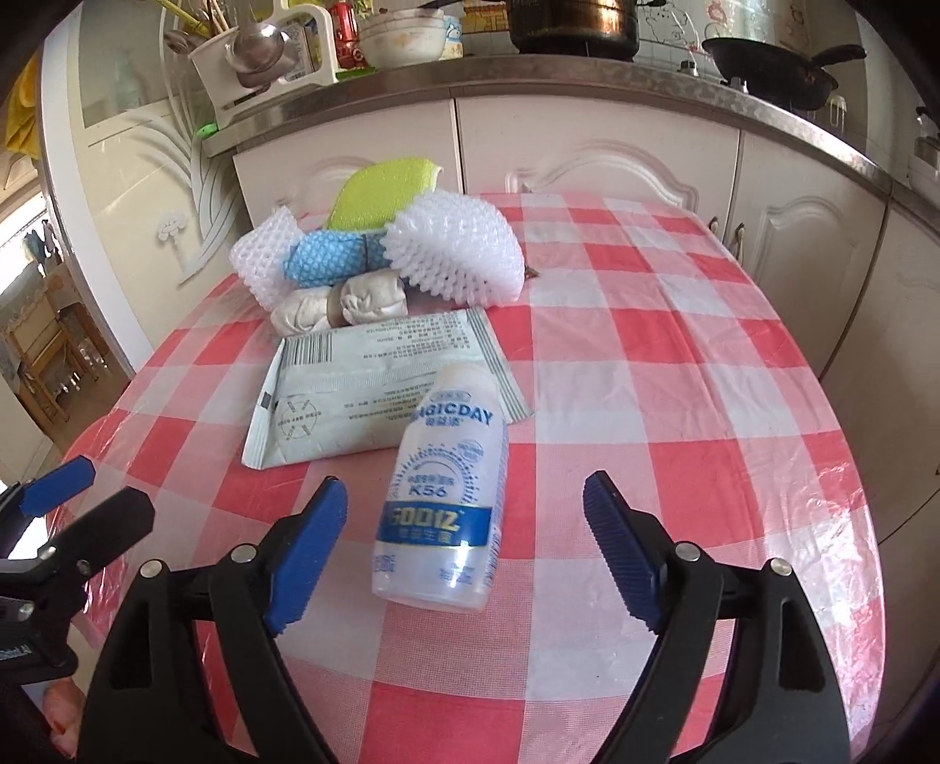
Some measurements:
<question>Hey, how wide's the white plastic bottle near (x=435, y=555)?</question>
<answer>3.6 cm.</answer>
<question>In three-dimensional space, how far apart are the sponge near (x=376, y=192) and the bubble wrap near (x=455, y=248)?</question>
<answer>12.8 cm.</answer>
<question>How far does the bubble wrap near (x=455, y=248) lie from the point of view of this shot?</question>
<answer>19.4 cm.</answer>
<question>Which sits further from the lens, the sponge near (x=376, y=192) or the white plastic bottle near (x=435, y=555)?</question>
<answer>The sponge.</answer>
